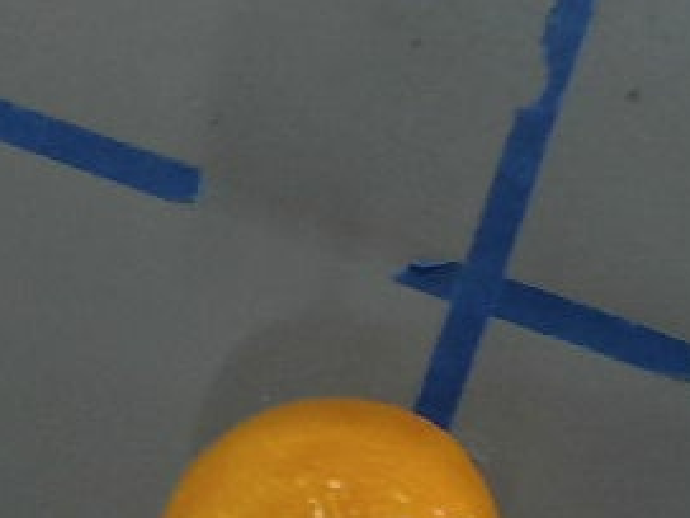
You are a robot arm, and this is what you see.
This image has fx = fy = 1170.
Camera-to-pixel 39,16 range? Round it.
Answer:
roughly 30 centimetres
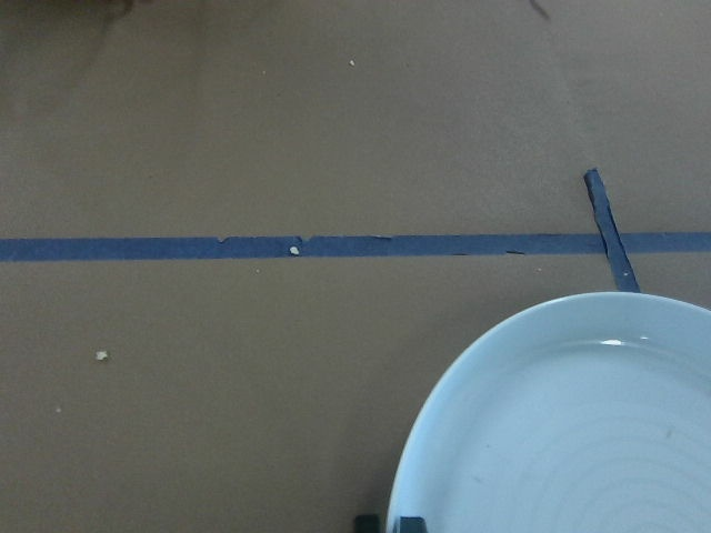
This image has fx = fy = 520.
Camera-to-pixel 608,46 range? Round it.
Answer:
roughly 29 centimetres
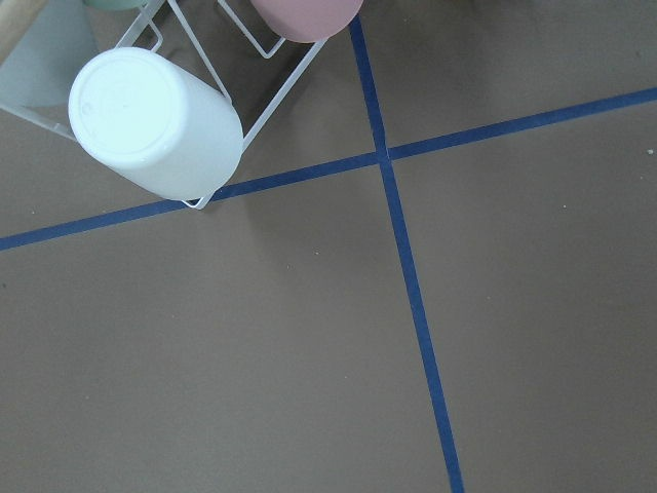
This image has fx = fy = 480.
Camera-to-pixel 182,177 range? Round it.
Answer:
roughly 25 centimetres
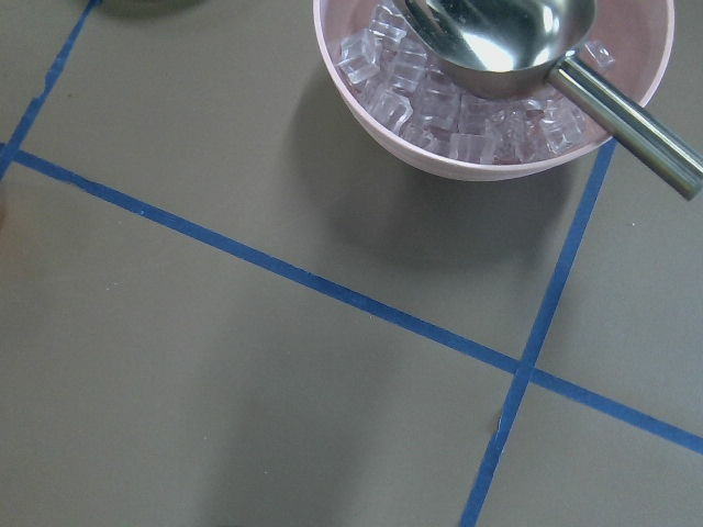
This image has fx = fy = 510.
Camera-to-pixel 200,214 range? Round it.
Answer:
roughly 36 centimetres
